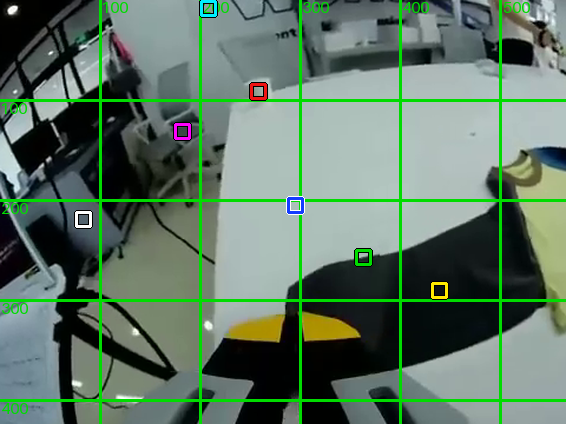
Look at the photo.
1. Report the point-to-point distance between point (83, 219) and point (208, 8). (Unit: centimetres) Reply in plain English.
I get 209.8 cm.
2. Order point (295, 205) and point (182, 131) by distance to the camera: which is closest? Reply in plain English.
I'd say point (295, 205).
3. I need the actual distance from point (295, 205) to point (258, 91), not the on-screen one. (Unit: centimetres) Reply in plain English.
Somewhere around 48.5 cm.
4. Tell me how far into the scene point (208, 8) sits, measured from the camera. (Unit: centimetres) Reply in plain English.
I'd say 167.5 cm.
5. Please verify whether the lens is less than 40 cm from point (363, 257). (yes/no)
yes
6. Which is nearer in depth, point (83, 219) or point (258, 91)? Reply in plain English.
Point (258, 91) sits closer.
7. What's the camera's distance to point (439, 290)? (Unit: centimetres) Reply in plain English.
Somewhere near 19.0 cm.
